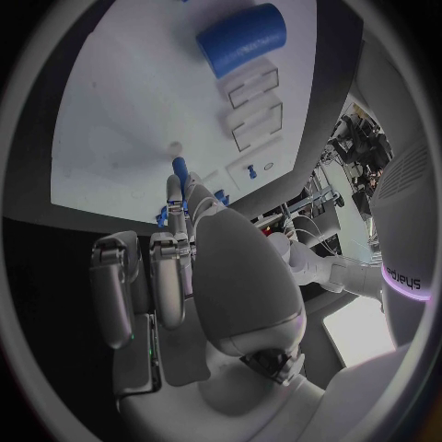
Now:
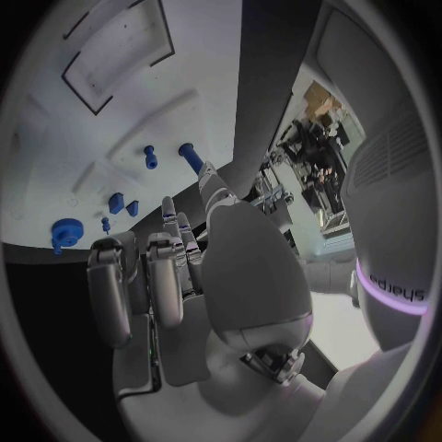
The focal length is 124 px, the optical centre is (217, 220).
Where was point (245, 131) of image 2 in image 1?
[303, 151]
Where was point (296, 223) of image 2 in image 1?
[343, 228]
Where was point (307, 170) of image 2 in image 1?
[358, 171]
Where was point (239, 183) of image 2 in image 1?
[292, 186]
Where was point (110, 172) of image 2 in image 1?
[223, 177]
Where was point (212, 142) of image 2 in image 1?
[282, 160]
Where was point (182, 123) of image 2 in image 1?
[270, 152]
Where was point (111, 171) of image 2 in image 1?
[224, 176]
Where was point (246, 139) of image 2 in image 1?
[303, 156]
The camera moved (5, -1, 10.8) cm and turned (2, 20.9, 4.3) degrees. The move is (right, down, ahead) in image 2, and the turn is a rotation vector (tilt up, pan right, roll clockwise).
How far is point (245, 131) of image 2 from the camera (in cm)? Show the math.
Match in image 1: (303, 151)
Lens distortion: too large to triangulate
Estimated depth ≈ 19.5 cm
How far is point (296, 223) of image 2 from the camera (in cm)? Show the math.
Match in image 1: (343, 228)
Lens distortion: too large to triangulate
Estimated depth ≈ 265.7 cm
